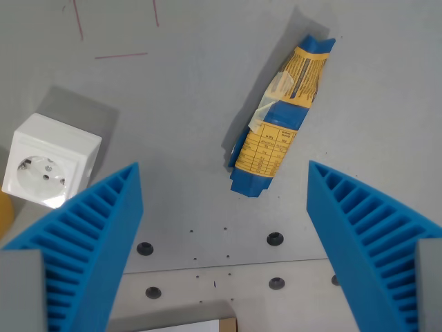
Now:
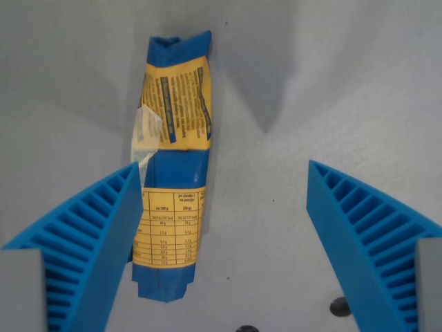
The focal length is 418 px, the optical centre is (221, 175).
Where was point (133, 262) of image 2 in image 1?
[235, 167]
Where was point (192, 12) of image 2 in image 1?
[325, 24]
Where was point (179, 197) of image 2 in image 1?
[282, 132]
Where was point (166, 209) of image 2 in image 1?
[271, 138]
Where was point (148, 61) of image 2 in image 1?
[300, 47]
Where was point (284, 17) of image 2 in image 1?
[374, 43]
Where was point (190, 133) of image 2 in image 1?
[304, 95]
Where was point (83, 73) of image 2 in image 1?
[246, 40]
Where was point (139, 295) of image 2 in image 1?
[231, 189]
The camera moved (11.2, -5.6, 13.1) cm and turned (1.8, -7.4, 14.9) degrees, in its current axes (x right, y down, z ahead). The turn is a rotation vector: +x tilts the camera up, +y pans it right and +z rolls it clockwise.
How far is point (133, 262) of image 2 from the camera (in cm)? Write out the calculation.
In image 1: (235, 167)
Lens distortion: small
Corrected for the turn = (235, 167) rotated by (-1.8, 7.4, -14.9) degrees = (288, 170)
Disparity in x = 288 - 133 = 155 px
Pixels from centre = 288 - 221 = 67 px
Depth = (focal length × move right - pixels from centre × move ahead) / disparity = (418 × 11.2 - 67 × 13.1) / 155 = (4681.6 - 877.7) / 155 = 3803.9 / 155 = 24.5 cm
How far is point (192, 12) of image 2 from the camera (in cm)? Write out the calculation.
In image 1: (325, 24)
Lens distortion: small
Corrected for the turn = (325, 24) rotated by (-1.8, 7.4, -14.9) degrees = (340, 4)
Disparity in x = 340 - 192 = 148 px
Pixels from centre = 340 - 221 = 119 px
Depth = (focal length × move right - pixels from centre × move ahead) / disparity = (418 × 11.2 - 119 × 13.1) / 148 = (4681.6 - 1558.9) / 148 = 3122.7 / 148 = 21.1 cm
